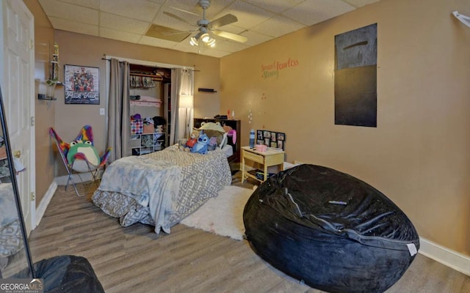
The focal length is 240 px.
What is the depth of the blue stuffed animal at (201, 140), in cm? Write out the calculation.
Endpoints: (203, 130), (192, 152)
Real size ≈ 37.4 cm
Size in pixels = √((203 − 192)² + (152 − 130)²) = 25 px
Distance = focal length × real size ÷ size in pixels = 240 × 37.4 ÷ 25 = 359.0 cm
